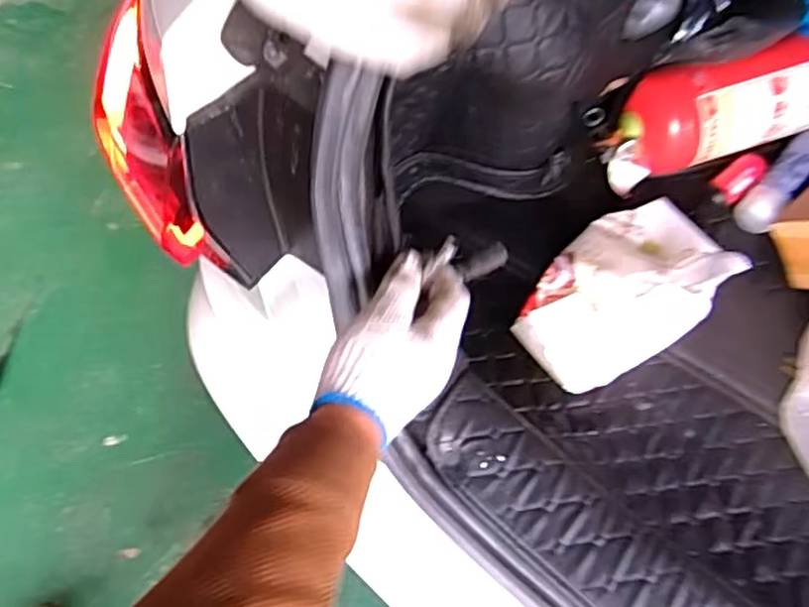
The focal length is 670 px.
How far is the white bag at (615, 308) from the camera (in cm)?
77.6
